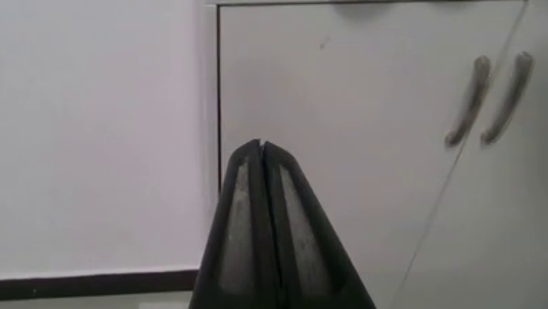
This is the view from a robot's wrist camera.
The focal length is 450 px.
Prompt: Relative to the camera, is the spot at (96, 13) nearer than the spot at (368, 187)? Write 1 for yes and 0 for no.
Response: 0

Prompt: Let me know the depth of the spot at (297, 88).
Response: 39.5 centimetres

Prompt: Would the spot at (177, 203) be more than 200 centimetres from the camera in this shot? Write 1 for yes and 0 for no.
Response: 0

